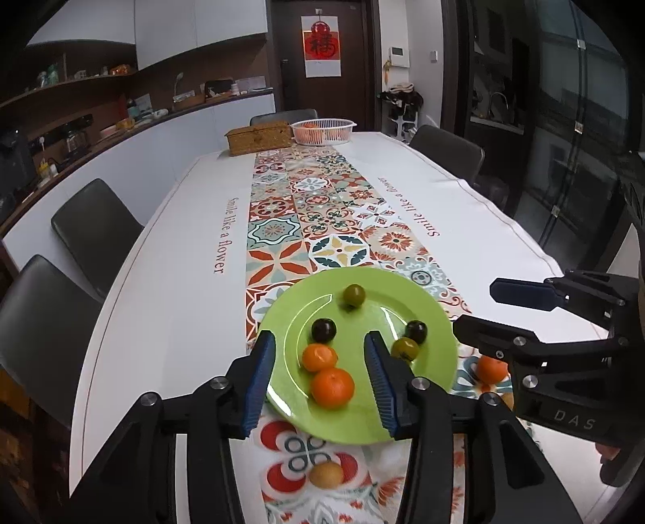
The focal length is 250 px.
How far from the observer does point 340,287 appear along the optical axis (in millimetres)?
316

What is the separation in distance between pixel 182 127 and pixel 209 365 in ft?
6.313

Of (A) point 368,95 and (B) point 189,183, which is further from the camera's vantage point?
(A) point 368,95

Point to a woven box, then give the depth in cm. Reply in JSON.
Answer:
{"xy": [259, 138], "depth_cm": 84.9}

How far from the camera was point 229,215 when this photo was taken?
507 mm

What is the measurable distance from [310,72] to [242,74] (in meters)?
0.625

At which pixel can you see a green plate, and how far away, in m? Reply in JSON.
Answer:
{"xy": [427, 306], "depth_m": 0.279}

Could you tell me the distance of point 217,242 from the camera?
43.6 centimetres

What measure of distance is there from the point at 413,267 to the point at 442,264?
54 mm

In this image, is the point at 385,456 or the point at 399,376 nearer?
the point at 399,376

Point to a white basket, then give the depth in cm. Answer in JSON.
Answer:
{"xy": [322, 131], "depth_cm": 85.6}

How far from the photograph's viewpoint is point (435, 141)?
0.721 meters

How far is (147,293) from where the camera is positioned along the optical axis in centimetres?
34.9

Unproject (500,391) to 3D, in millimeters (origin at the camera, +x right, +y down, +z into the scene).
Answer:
(204, 133, 201)

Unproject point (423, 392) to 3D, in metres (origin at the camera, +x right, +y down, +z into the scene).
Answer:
(0.036, 0.042, 0.075)

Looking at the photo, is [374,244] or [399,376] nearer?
[399,376]

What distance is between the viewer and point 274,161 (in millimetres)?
762

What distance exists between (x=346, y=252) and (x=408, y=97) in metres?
2.014

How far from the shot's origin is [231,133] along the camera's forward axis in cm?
81.9

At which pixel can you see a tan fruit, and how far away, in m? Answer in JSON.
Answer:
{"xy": [326, 475], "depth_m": 0.154}

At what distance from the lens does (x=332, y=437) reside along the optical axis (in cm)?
18.1
